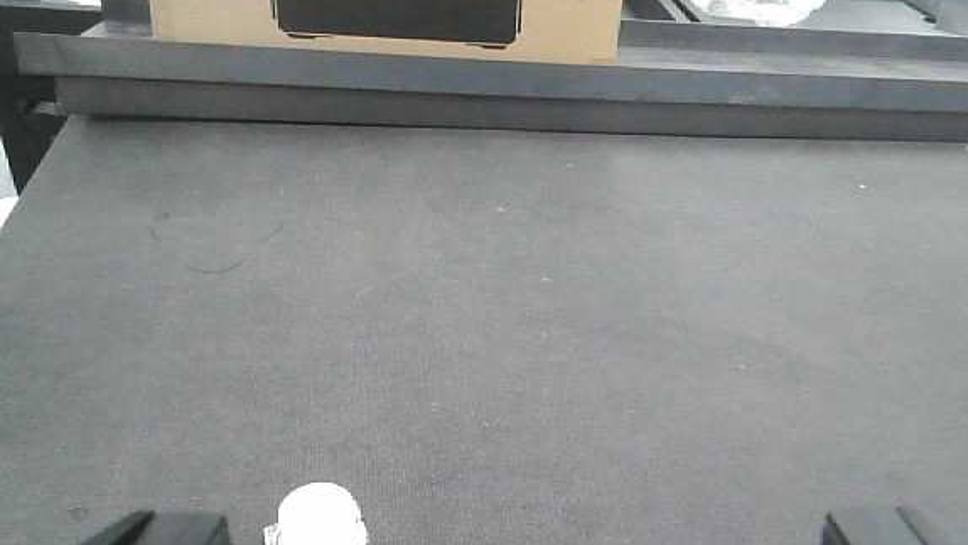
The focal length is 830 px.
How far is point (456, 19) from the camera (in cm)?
83.1
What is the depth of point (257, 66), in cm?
80.2
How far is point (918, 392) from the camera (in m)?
0.606
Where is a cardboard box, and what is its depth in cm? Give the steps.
Location: (493, 7)
Edges: (152, 9), (619, 9)
Size in pixels = 619 - 152 = 467 px
True size ≈ 45.2 cm
Distance from the camera = focal length · true size / size in pixels = 830 · 45.2 / 467 = 80.3 cm
